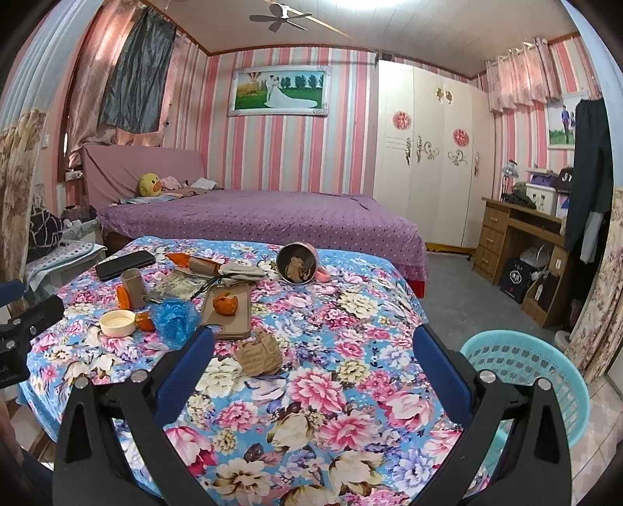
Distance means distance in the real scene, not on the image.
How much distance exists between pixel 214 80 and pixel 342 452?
379.2 cm

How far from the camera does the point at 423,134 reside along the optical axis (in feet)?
7.022

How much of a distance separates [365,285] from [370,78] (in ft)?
10.462

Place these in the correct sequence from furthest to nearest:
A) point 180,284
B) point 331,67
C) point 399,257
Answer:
point 331,67 → point 399,257 → point 180,284

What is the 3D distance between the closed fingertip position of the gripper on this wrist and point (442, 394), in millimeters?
78

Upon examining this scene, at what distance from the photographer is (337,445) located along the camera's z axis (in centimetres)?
15.9

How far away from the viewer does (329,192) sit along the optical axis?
2.994m

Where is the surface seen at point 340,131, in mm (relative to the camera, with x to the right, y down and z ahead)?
(360, -1571, 2735)

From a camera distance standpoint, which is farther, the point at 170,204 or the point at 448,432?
the point at 170,204

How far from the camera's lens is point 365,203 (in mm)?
1898

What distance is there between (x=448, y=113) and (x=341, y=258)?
103.58 inches

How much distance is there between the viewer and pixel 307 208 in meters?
1.394

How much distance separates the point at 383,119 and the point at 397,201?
895 millimetres

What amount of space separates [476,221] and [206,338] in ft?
10.051

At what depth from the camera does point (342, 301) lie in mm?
383

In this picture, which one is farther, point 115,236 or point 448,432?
point 115,236

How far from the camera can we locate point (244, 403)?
0.627ft

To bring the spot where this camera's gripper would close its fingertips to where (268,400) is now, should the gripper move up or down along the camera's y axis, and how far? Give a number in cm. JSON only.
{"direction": "down", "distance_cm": 10.3}

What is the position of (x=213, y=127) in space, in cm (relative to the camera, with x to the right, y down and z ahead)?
(-134.3, -175.5, 274.2)

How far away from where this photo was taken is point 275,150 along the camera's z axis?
284.5 cm

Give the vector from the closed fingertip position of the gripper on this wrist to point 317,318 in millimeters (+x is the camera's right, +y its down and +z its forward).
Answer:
(7, 56, 215)

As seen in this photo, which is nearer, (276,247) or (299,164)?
(276,247)

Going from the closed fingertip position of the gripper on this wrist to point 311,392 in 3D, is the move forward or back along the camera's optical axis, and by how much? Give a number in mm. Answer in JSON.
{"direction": "forward", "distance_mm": 86}

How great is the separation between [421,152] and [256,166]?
2.023 m

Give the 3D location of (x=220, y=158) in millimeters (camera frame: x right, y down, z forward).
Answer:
(-1239, -1311, 2890)

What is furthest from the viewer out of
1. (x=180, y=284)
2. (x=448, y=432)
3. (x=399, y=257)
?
(x=399, y=257)

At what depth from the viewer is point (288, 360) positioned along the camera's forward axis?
256mm
